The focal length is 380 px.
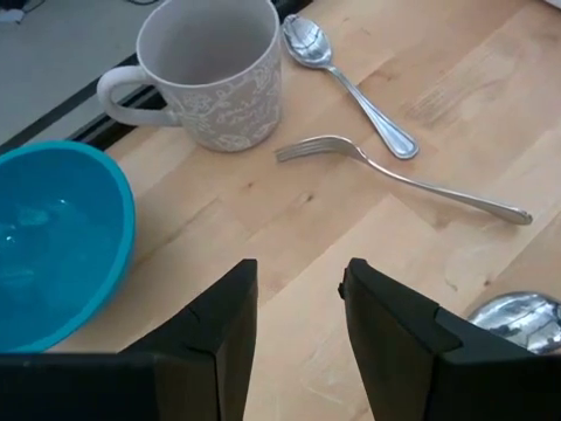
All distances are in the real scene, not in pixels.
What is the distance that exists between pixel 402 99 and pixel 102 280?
0.957 ft

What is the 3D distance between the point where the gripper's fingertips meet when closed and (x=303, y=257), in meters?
0.177

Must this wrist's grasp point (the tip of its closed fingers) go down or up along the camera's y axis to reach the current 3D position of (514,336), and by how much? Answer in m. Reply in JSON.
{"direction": "down", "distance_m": 0.059}

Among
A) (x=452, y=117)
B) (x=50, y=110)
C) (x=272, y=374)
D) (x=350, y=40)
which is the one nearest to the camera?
(x=272, y=374)

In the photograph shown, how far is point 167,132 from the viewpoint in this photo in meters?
0.349

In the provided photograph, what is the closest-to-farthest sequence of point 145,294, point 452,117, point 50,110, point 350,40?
1. point 145,294
2. point 452,117
3. point 350,40
4. point 50,110

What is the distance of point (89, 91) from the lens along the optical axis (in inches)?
62.35

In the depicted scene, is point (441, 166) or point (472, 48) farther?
point (472, 48)

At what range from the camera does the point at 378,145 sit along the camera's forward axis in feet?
1.046

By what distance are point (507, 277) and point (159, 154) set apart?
0.293 m

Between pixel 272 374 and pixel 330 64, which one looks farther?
pixel 330 64

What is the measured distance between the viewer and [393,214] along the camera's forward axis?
29.1 centimetres

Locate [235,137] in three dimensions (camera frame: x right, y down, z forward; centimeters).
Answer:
(-3.7, -5.9, 30.7)

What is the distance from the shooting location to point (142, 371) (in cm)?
3.4

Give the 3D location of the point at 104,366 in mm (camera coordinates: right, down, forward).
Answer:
(-16, 14, 34)

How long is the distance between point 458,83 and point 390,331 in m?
0.321

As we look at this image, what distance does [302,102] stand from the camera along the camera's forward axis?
34.6 centimetres

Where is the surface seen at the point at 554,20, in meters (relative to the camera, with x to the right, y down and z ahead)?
(0.251, -0.175, 0.354)

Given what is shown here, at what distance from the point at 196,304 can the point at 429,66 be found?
0.346 m

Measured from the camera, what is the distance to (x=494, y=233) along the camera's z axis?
277 mm

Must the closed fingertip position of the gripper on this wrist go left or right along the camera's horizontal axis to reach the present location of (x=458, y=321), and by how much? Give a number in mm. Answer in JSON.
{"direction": "right", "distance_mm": 26}

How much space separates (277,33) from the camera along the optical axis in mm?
262

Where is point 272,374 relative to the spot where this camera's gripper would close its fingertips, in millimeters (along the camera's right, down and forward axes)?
(-12, 90, 143)

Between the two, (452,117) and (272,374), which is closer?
(272,374)

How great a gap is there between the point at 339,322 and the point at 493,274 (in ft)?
0.367

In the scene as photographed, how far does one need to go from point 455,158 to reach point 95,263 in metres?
0.297

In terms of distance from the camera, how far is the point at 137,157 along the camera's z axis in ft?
1.119
